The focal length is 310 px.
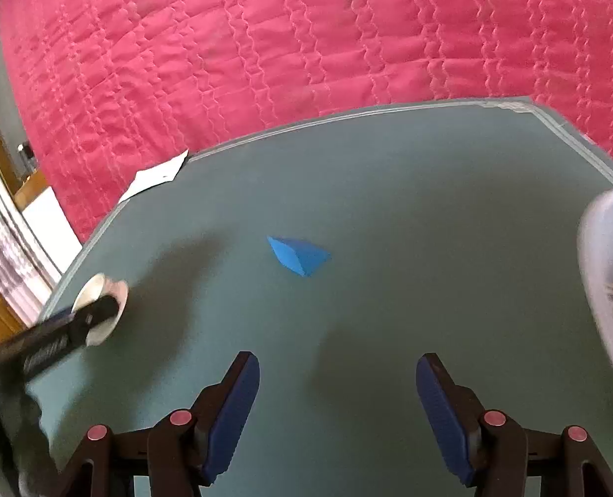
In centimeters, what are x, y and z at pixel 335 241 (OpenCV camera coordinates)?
(2.2, -0.5, 23.0)

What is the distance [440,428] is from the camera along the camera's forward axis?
2.90 inches

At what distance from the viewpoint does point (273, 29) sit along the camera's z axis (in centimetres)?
40.8

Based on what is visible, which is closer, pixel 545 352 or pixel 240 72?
pixel 545 352

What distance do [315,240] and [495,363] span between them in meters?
0.157

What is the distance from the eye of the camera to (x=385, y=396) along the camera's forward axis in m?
0.131

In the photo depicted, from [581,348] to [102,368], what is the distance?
1.113 feet

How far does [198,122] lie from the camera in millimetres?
527

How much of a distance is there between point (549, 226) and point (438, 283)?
0.360 feet

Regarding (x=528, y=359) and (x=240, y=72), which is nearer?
(x=528, y=359)

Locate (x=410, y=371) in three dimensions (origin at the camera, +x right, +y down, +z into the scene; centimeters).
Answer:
(5.1, 6.1, 13.7)

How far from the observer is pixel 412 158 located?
0.296 meters

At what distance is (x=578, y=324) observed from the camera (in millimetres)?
117

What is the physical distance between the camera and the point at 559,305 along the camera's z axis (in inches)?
5.13

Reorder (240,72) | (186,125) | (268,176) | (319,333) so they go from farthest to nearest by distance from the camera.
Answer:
(186,125) > (240,72) > (268,176) > (319,333)

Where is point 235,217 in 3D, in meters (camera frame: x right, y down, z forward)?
(-0.073, -0.033, 0.306)

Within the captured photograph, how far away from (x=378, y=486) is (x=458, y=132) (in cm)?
36.6

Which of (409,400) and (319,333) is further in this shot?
(319,333)

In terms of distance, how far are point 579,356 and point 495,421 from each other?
4.02 inches

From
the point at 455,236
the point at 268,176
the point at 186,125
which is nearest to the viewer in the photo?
the point at 455,236

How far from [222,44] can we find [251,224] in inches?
14.91

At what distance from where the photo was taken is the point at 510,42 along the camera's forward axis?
1.090ft

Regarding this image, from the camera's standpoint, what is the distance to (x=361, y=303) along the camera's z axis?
7.06 inches
